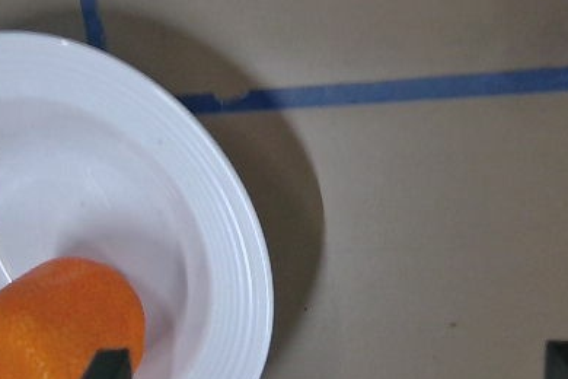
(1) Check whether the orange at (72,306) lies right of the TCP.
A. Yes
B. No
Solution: B
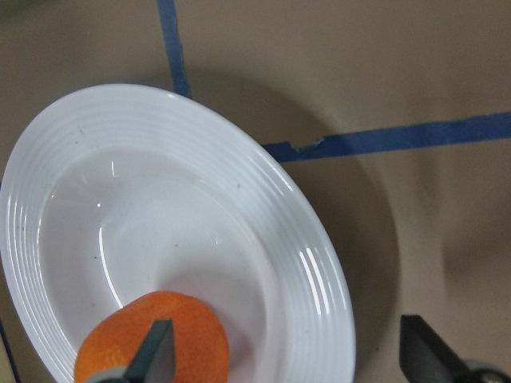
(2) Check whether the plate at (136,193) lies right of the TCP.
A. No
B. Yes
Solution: A
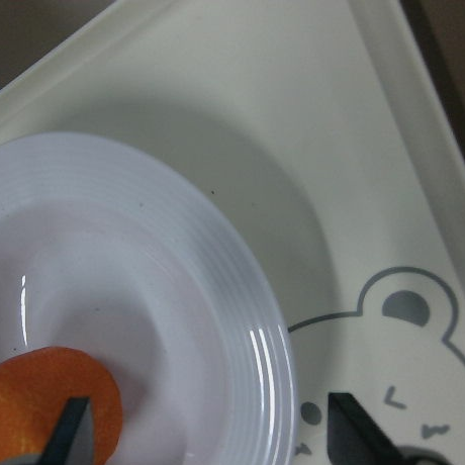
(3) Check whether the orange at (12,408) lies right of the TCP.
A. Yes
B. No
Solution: B
